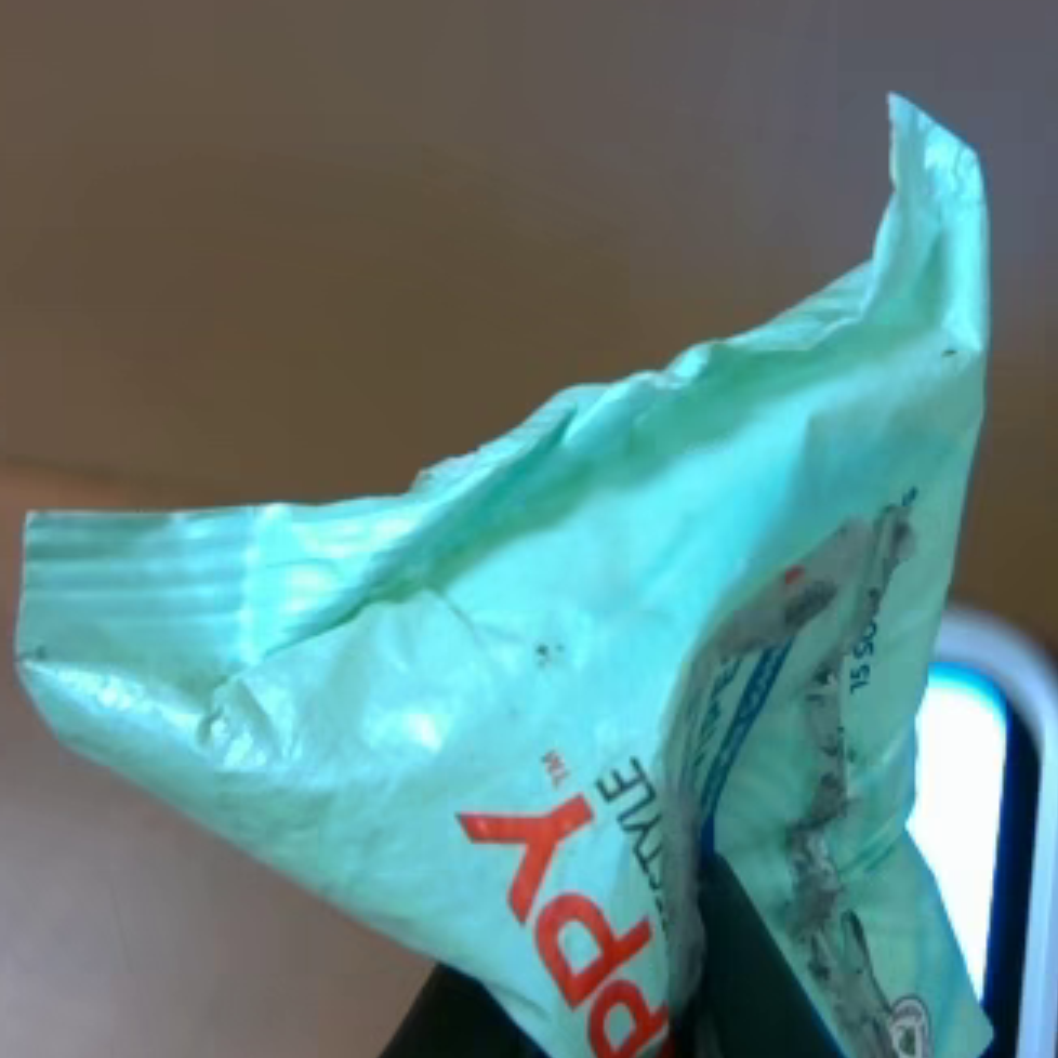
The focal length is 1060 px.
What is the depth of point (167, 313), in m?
0.25
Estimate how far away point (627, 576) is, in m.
0.07
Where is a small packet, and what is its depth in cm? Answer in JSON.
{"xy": [494, 686], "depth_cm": 6.8}
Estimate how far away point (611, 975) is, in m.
0.07
